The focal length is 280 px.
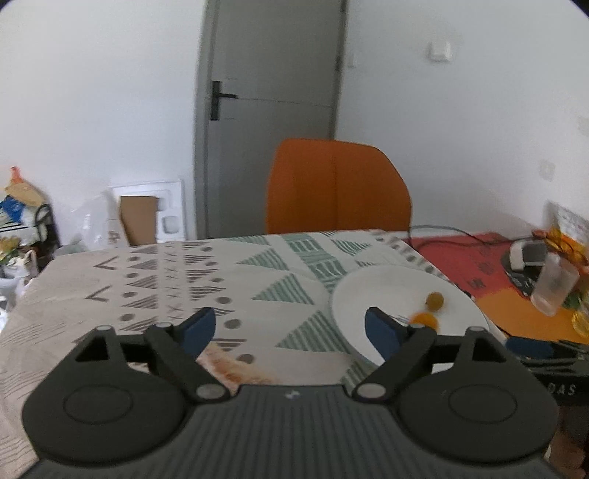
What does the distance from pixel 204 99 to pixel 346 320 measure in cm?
147.8

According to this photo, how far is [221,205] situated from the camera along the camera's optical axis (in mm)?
1649

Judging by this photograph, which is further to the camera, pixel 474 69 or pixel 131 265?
pixel 474 69

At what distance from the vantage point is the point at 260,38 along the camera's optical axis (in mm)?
1248

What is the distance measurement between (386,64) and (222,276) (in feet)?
4.37

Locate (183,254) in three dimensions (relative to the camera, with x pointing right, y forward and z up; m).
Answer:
(-0.179, 0.424, -0.013)

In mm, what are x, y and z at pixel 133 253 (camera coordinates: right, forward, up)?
(-268, 408, -12)

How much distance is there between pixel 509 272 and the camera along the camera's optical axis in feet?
1.58

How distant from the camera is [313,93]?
1.51 m

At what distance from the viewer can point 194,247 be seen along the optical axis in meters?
0.45

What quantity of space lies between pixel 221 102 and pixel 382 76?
893 mm

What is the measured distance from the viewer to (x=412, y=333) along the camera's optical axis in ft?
0.32

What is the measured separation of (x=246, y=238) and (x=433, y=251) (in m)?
0.39

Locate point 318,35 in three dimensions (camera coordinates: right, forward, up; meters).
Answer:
(0.160, 1.334, 1.313)

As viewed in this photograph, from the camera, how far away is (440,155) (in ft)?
3.06

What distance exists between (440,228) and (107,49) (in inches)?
71.51

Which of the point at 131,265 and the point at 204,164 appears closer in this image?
the point at 131,265

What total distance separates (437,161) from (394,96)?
424 mm

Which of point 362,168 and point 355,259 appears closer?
point 355,259

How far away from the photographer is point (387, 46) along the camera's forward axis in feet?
3.47

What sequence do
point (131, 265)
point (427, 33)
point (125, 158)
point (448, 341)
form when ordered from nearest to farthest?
point (448, 341)
point (131, 265)
point (427, 33)
point (125, 158)

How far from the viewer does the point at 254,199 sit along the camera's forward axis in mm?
1702

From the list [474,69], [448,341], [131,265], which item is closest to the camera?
[448,341]
